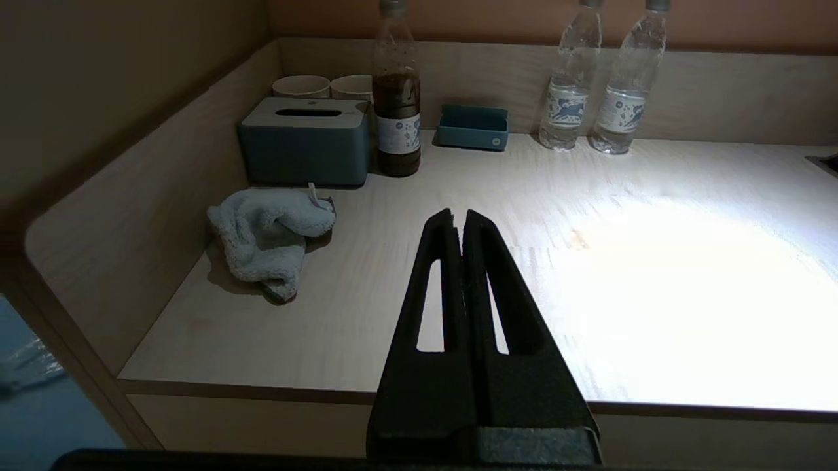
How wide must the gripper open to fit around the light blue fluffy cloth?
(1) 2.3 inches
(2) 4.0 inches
2
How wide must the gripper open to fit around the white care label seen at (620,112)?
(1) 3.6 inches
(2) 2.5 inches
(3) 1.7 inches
2
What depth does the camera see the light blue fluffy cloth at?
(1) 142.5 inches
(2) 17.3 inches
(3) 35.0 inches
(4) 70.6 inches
2
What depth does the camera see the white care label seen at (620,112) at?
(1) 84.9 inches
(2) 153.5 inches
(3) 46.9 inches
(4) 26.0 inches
4
